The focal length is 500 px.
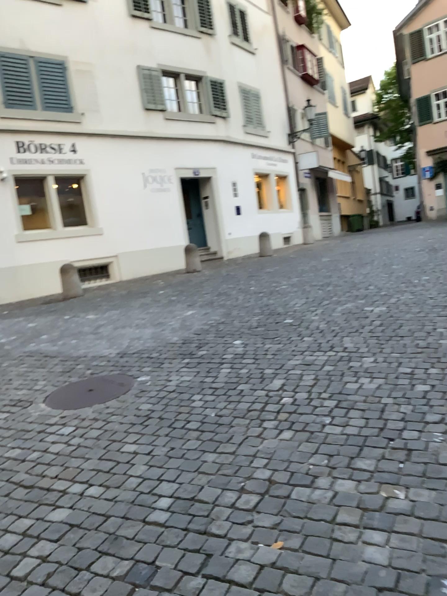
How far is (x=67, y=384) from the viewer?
4402mm

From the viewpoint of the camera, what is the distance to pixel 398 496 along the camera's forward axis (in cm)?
215

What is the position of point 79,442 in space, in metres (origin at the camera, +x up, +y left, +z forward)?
(-0.96, 0.92, 3.19)

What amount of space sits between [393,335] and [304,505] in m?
2.46

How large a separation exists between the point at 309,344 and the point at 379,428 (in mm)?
1756

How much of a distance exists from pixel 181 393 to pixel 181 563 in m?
1.90

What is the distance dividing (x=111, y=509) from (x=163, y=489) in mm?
264

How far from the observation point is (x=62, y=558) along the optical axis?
2094mm

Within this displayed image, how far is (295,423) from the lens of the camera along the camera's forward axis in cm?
300

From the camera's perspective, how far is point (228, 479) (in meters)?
2.50

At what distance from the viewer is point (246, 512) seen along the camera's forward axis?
2207 mm

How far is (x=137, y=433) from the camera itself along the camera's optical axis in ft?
10.5

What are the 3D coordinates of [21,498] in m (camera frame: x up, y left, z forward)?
(-1.09, 1.06, 2.64)

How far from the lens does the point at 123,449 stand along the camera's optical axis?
9.82 ft

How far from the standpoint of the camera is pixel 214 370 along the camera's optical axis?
424 centimetres

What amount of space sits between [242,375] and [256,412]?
77 centimetres

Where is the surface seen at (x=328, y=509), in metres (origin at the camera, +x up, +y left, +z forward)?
(-0.93, -0.45, 2.13)
